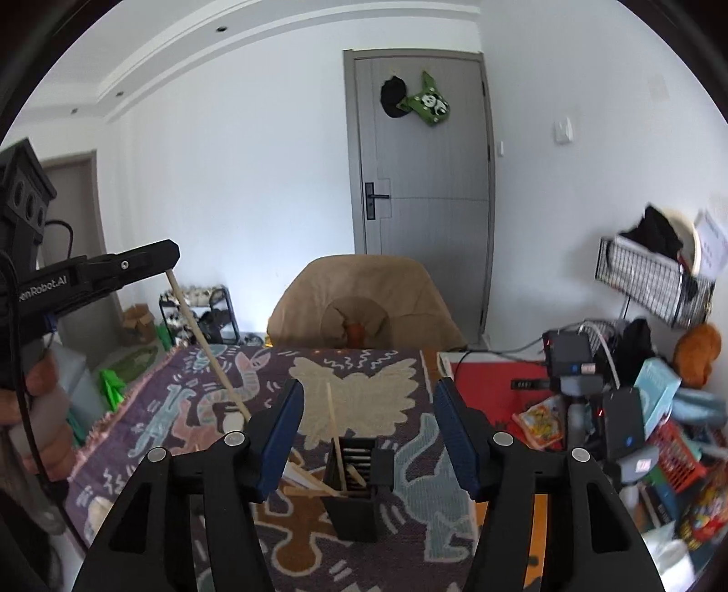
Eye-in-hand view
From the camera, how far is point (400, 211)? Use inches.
64 inches
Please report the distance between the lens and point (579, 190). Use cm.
65 centimetres
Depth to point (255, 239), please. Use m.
1.80 metres
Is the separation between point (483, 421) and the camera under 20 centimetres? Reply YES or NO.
YES
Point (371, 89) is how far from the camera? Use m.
1.30 metres
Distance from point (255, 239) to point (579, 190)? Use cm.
187 centimetres
